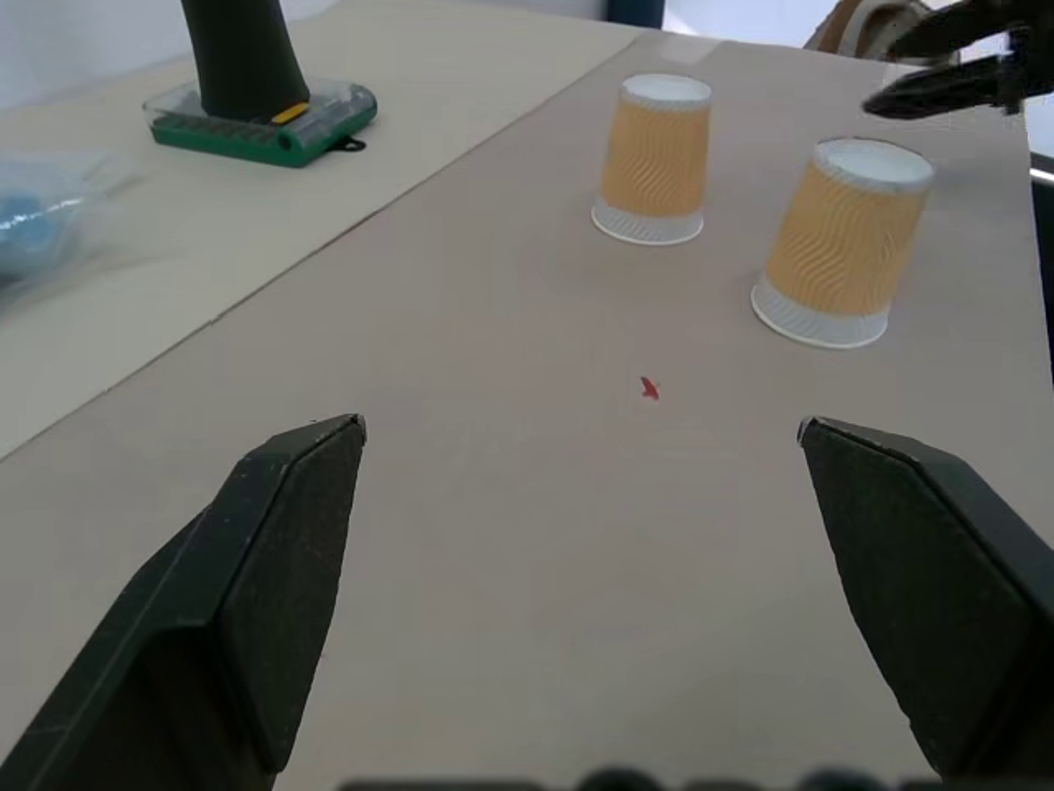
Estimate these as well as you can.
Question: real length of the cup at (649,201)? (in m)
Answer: 0.096 m.

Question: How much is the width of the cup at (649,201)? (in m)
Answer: 0.057 m.

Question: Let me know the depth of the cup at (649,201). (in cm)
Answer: 38.1 cm.

